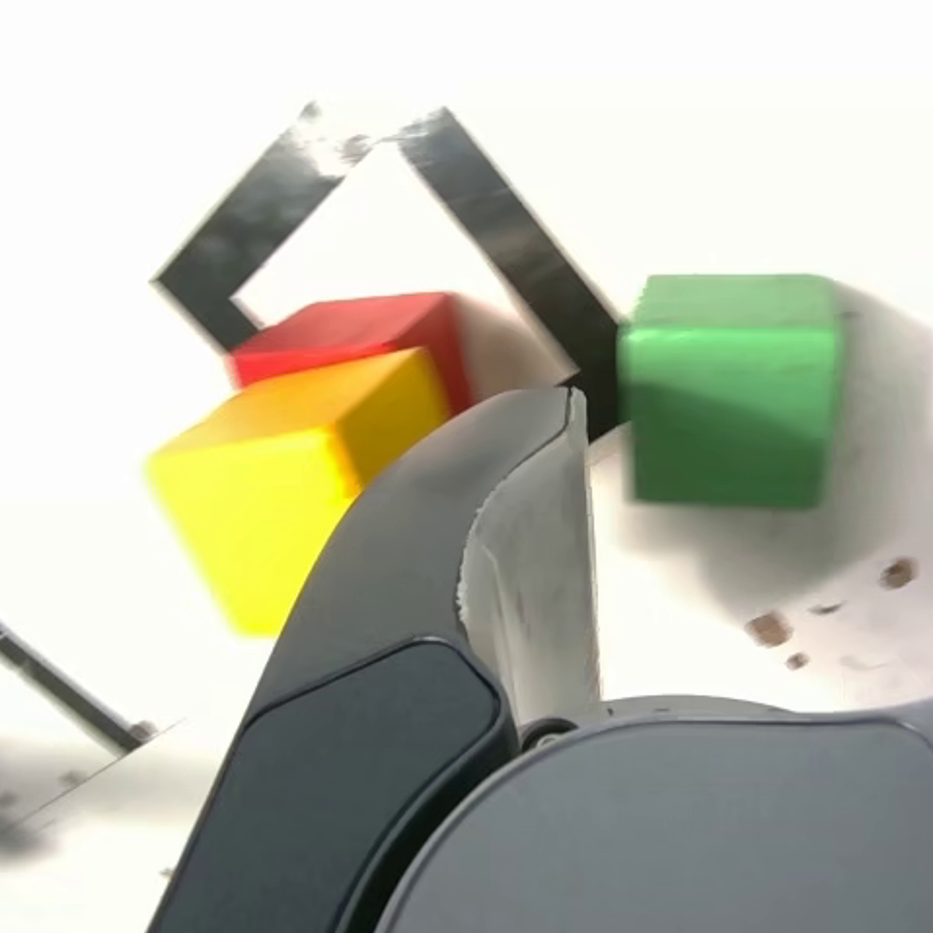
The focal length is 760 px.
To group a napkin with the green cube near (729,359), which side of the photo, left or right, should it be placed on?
right

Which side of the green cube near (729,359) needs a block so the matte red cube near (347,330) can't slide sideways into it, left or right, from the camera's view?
left

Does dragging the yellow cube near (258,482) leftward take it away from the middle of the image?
yes

